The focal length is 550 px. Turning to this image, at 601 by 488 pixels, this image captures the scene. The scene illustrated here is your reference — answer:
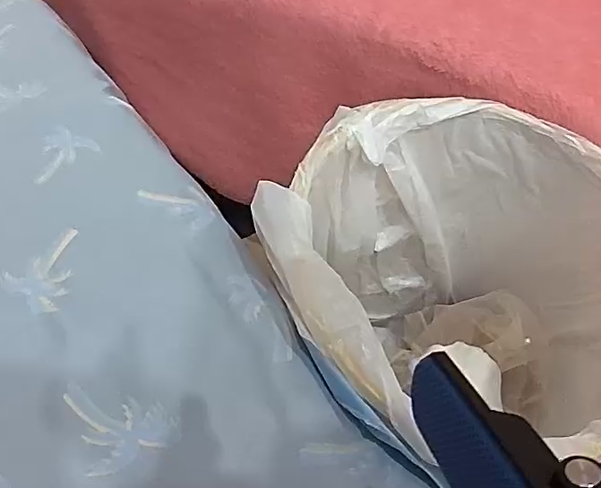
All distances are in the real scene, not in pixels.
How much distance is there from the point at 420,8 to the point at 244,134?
195 millimetres

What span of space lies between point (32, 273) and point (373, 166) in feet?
0.67

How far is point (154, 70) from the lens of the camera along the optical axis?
0.51m

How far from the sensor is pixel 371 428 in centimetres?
21.6

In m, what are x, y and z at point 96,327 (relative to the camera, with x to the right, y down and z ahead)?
(-0.093, 0.040, 0.240)

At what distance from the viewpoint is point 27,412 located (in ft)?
0.68

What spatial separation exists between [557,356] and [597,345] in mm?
53

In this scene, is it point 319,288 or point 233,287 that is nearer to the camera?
point 319,288

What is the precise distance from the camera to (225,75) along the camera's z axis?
46.3 centimetres

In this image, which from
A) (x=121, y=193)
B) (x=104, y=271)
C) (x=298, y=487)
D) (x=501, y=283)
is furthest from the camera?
(x=501, y=283)

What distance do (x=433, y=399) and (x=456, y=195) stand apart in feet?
1.02

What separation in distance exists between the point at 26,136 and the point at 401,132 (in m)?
0.24

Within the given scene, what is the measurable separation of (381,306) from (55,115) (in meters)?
0.31

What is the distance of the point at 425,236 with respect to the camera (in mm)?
420

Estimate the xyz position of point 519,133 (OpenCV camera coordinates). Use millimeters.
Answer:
(154, -72, 357)

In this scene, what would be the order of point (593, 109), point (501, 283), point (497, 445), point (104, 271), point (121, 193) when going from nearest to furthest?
1. point (497, 445)
2. point (104, 271)
3. point (121, 193)
4. point (593, 109)
5. point (501, 283)

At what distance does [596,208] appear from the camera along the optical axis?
1.125ft

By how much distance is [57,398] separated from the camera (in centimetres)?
21.6

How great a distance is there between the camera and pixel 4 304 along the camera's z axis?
0.24 m

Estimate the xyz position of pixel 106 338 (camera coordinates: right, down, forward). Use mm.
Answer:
(-87, 44, 237)

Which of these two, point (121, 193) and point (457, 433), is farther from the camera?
point (121, 193)

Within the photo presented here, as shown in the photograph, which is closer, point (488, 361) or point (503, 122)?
point (503, 122)

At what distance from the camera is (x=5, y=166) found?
299 millimetres
